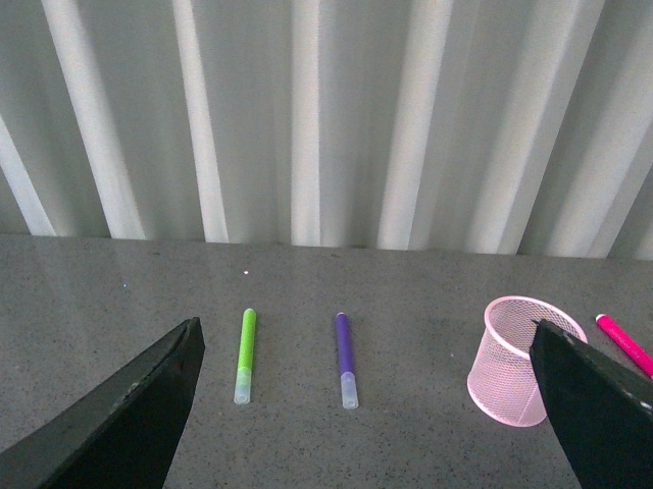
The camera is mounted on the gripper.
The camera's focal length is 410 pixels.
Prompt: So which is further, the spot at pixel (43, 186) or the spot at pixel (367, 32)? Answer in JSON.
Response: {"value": "spot at pixel (43, 186)"}

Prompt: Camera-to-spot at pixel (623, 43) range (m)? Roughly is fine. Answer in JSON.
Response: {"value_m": 0.53}

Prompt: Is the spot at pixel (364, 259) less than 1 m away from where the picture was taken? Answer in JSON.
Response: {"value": true}

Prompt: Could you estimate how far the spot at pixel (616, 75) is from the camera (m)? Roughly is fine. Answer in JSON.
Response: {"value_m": 0.55}

